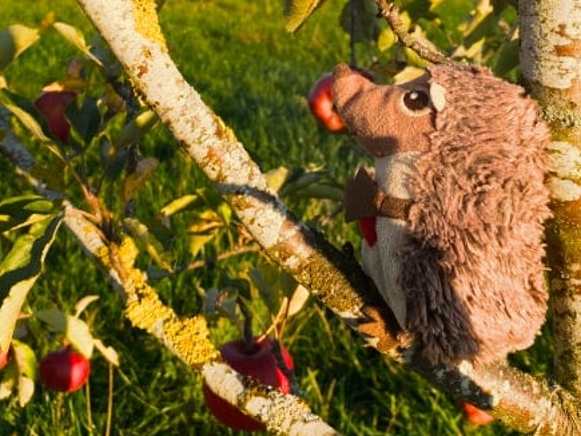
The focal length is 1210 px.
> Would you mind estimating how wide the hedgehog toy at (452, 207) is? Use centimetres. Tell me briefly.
From the image, the width of the hedgehog toy at (452, 207) is estimated at 8.2 cm.
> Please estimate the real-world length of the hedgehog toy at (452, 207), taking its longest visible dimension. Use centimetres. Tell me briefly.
The longest visible dimension of the hedgehog toy at (452, 207) is 12.0 cm.
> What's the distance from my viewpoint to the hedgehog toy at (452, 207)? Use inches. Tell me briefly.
The camera sees the hedgehog toy at (452, 207) at a depth of 19.3 in.
